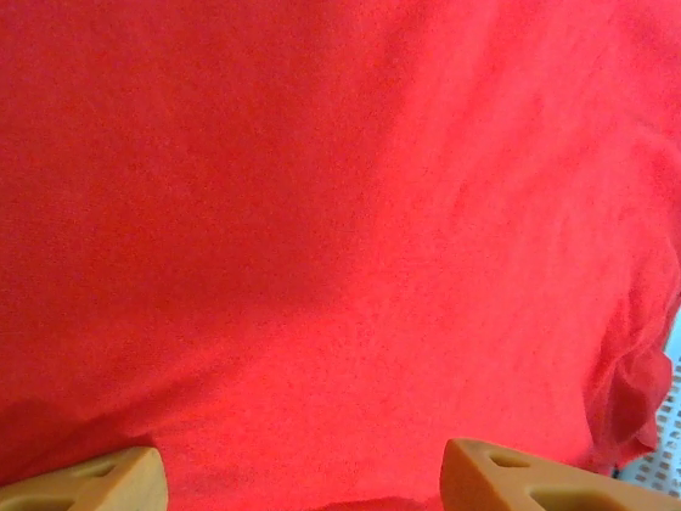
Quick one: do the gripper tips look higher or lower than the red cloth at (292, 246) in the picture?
lower

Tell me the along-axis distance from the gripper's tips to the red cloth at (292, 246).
~2.5 cm

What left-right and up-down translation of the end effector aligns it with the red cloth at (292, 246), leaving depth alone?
left 0.1 cm; up 3.6 cm

